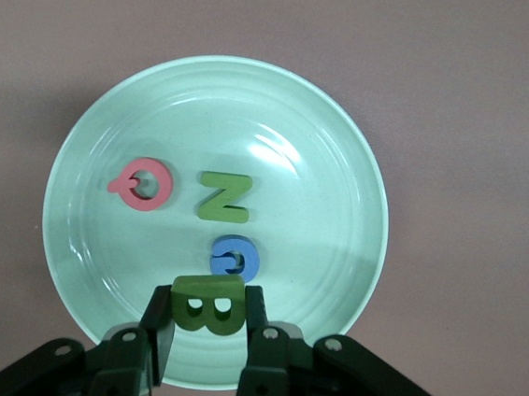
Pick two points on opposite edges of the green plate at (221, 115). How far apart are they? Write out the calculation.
Physical size ≈ 19.3 cm
Edge pixels: (45, 197), (386, 200)
Apparent size = √((386 − 45)² + (200 − 197)²) = 341 px
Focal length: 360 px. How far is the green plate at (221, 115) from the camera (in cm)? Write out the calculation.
Distance from the camera = focal length × physical size ÷ apparent size = 360 × 19.3 ÷ 341 = 20.4 cm
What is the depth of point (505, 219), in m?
0.235
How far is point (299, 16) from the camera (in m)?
0.215
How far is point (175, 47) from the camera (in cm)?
21.6
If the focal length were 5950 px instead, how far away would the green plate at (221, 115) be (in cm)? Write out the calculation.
Distance from the camera = focal length × physical size ÷ apparent size = 5950 × 19.3 ÷ 341 = 336.8 cm
